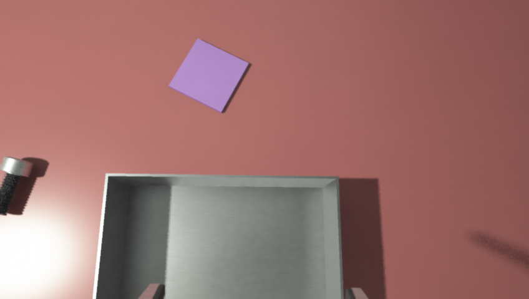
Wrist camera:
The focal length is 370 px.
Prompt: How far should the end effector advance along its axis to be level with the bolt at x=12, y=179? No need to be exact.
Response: Approx. 11 in.

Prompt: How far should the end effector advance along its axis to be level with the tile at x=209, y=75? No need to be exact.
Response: Approx. 14 in.

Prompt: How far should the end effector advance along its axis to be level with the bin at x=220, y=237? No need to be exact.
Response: Approx. 11 in.

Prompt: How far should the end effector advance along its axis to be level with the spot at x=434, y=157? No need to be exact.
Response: Approx. 13 in.

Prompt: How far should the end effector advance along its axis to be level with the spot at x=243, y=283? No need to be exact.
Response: Approx. 10 in.

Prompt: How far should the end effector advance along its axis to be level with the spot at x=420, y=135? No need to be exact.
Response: Approx. 14 in.

